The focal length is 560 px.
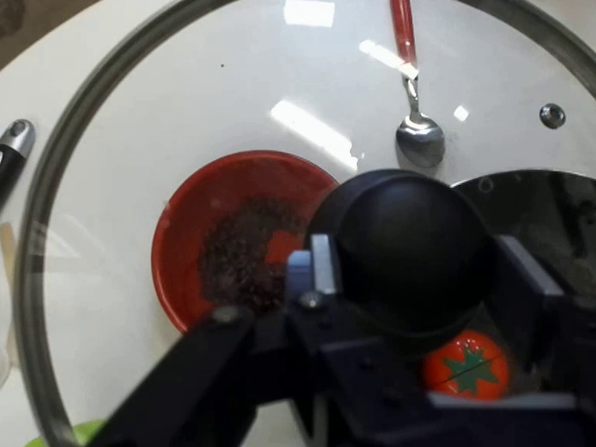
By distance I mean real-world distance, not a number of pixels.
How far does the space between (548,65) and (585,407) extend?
0.182 meters

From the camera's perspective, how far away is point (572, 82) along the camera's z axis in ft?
0.764

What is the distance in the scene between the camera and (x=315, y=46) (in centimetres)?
23.1

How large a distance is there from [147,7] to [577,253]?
0.490m

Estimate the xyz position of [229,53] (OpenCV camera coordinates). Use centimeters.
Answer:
(-2.8, -6.9, 22.6)

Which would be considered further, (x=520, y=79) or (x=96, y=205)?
(x=520, y=79)

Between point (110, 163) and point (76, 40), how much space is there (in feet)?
1.368

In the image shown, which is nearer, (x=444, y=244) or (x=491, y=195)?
(x=444, y=244)

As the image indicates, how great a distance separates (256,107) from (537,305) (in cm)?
13.6

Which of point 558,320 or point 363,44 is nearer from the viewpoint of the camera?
point 558,320

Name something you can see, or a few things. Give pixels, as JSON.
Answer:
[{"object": "glass lid", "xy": [353, 118]}]

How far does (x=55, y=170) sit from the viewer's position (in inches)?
8.25

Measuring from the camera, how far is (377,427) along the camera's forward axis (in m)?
0.084

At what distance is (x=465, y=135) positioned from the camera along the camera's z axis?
23.0cm

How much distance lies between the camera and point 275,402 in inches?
4.71

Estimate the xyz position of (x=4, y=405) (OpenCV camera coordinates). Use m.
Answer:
(-0.248, 0.154, 0.484)

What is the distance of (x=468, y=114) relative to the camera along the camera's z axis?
0.232 meters

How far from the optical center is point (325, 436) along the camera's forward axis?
10.6 centimetres
